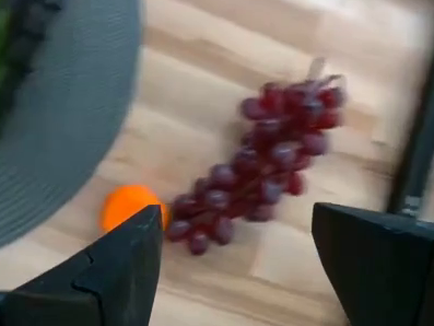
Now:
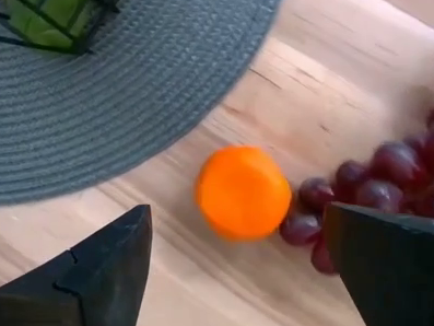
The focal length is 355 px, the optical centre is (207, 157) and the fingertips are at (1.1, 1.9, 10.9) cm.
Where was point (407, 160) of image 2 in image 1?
[228, 173]
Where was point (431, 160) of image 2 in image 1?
[241, 171]
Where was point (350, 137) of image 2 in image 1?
[199, 162]
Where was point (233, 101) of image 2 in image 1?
[116, 152]
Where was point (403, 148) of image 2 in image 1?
[225, 166]
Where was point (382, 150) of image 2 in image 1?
[214, 169]
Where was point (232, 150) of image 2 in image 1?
[121, 189]
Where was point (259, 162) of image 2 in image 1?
[141, 192]
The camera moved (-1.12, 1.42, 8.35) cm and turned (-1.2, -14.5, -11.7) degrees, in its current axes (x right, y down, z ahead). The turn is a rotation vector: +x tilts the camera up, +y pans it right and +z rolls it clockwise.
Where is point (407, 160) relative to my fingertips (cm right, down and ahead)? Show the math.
Same point in image 1: (228, 173)
Lens distortion: small
Corrected for the turn = (228, 173) rotated by (1.2, 14.5, 11.7) degrees = (318, 180)
Shift in x = 318 - 407 = -89 px
Pixels from centre = 318 - 207 = 111 px
Depth = (focal length · move right - pixels from centre · move ahead) / shift = (355 · (-1.12) - 111 · 8.35) / (-89) = (-397.6 - 926.85) / (-89) = -1324.45 / (-89) = 14.9 cm
Right of the camera = (x - centre x) · depth / focal length = (407 - 207) · 14.9 / 355 = 8.4 cm
Down from the camera = (y - centre y) · depth / focal length = (160 - 157) · 14.9 / 355 = 0.1 cm
From the fingertips = (right, down, depth) - fingertips = (8.4, 0.1, 14.9) - (1.1, 1.9, 10.9) = (7.3, -1.8, 4.0) cm
Between the fingers? no
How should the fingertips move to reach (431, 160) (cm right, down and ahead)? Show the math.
Same point in image 1: (241, 171)
Lens distortion: small
Corrected for the turn = (241, 171) rotated by (1.2, 14.5, 11.7) degrees = (332, 181)
Shift in x = 332 - 431 = -99 px
Pixels from centre = 332 - 207 = 125 px
Depth = (focal length · move right - pixels from centre · move ahead) / shift = (355 · (-1.12) - 125 · 8.35) / (-99) = (-397.6 - 1043.75) / (-99) = -1441.35 / (-99) = 14.6 cm
Right of the camera ≈ 9.4 cm
Down from the camera ≈ 0.1 cm
From the fingertips = (right, down, depth) - fingertips = (9.4, 0.1, 14.6) - (1.1, 1.9, 10.9) = (8.3, -1.8, 3.7) cm
Between the fingers? no
